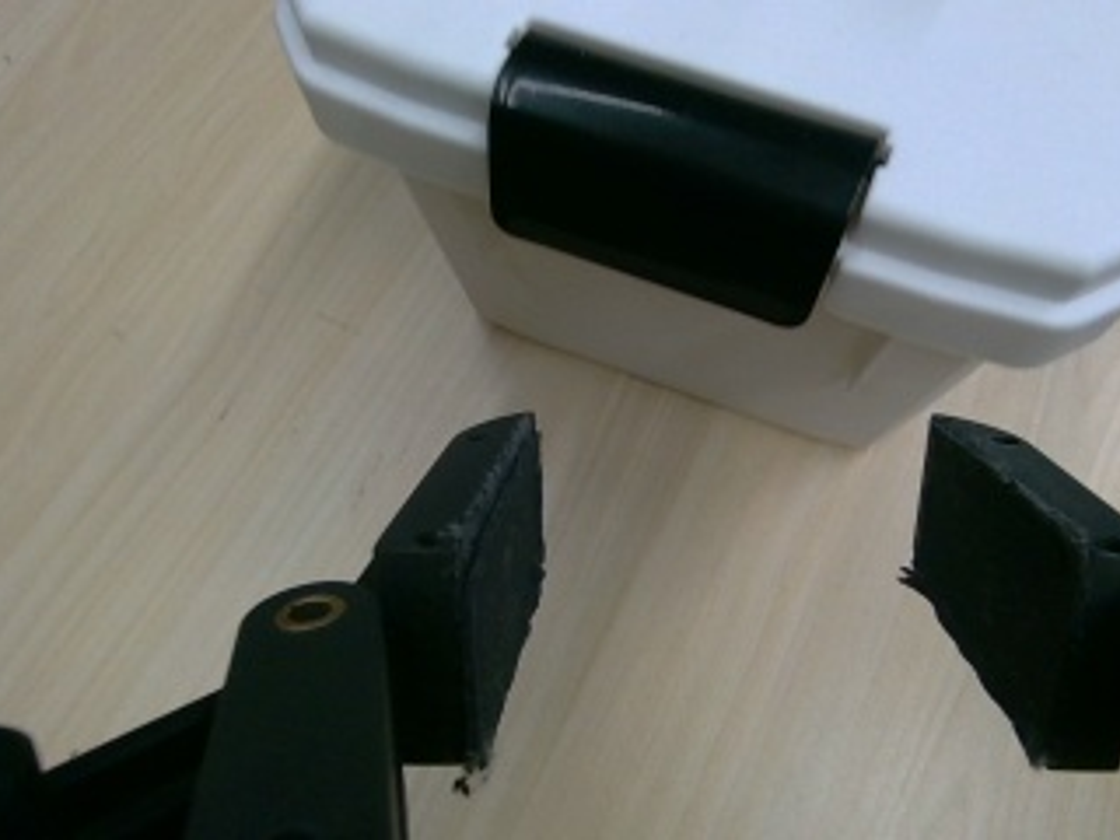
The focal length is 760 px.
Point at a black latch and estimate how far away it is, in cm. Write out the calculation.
Position in the image: (677, 183)
Edges: (491, 126), (842, 234)
Size in pixels = sqrt((842 - 491)^2 + (234 - 126)^2) = 367 px
Actual size ≈ 6.5 cm
Depth = focal length * actual size / size in pixels = 760 * 6.5 / 367 = 13.5 cm
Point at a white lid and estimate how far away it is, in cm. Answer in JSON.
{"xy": [1027, 96], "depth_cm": 13.6}
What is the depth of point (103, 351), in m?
0.275
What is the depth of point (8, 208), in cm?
29.4
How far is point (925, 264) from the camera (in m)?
0.133
